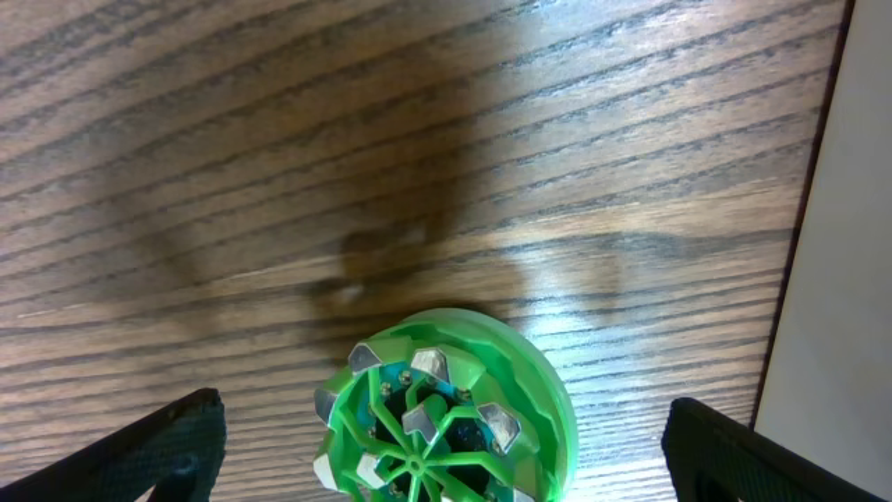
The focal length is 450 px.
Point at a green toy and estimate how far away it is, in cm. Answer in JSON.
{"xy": [443, 410], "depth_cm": 8.4}
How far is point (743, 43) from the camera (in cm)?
8.4
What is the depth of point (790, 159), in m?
0.094
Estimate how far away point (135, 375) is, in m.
0.114
